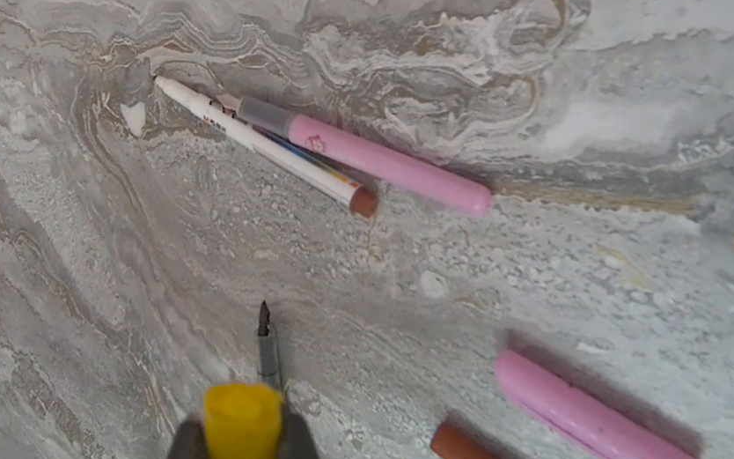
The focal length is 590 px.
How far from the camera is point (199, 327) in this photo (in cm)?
32.1

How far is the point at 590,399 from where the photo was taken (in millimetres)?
221

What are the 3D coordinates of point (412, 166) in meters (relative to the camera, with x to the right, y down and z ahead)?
(0.015, -0.023, 0.223)

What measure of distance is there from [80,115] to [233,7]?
0.140 m

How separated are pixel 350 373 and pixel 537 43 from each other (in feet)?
0.494

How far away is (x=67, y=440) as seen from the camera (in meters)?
0.433

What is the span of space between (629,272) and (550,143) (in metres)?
0.043

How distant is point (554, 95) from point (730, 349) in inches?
3.18

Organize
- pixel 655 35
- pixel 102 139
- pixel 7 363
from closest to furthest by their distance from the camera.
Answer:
1. pixel 655 35
2. pixel 102 139
3. pixel 7 363

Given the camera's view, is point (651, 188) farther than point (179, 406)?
No

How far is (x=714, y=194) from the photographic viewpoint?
19.1 centimetres

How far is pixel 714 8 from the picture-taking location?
17.6cm

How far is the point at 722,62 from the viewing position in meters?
0.179

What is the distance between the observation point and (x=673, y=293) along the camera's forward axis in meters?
0.205

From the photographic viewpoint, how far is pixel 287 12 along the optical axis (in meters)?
0.238

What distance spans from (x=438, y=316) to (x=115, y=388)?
0.239 meters

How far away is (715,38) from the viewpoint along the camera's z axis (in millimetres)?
178

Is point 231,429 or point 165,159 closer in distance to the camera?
point 231,429

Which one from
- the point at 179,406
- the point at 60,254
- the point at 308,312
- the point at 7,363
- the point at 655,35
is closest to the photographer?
the point at 655,35

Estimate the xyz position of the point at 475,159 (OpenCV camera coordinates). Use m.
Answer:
(0.036, -0.025, 0.220)

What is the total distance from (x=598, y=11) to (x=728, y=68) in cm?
3.4

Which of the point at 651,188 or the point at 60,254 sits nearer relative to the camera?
the point at 651,188

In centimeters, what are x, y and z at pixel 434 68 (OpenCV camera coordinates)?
(2.3, -5.5, 21.6)
